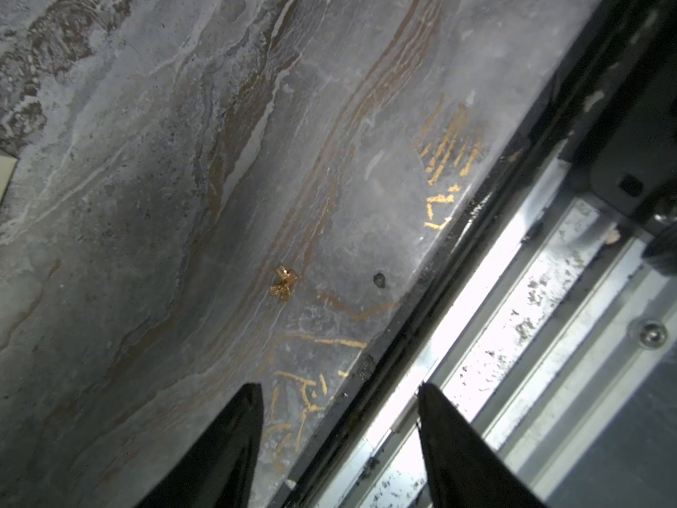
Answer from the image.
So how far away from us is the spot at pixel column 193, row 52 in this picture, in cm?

12.3cm from the camera.

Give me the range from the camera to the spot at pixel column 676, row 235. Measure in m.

Close to 0.107m.

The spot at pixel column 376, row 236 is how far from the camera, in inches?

That's 5.2in.

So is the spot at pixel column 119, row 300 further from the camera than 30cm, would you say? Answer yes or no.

no

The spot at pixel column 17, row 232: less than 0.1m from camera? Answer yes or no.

no

